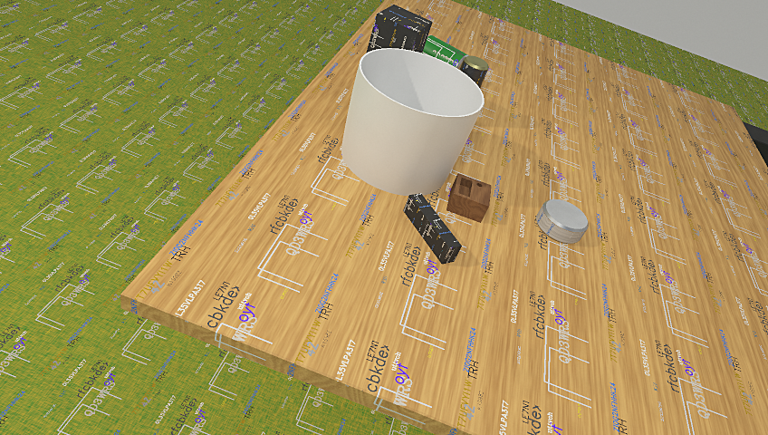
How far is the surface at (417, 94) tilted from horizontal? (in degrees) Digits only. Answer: 87
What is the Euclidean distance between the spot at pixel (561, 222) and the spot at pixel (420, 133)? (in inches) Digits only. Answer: 11.6
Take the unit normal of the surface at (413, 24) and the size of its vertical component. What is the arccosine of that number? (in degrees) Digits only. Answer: 1
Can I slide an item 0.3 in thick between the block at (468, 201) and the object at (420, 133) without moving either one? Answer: yes
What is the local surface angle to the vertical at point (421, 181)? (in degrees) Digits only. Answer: 4
